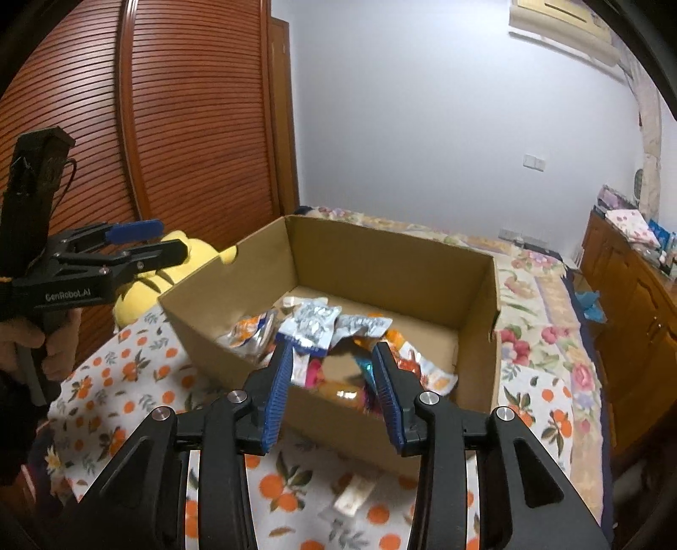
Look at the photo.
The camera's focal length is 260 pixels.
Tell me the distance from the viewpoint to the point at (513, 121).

about 121 centimetres

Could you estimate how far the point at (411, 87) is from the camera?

about 142 centimetres

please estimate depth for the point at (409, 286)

about 34 centimetres

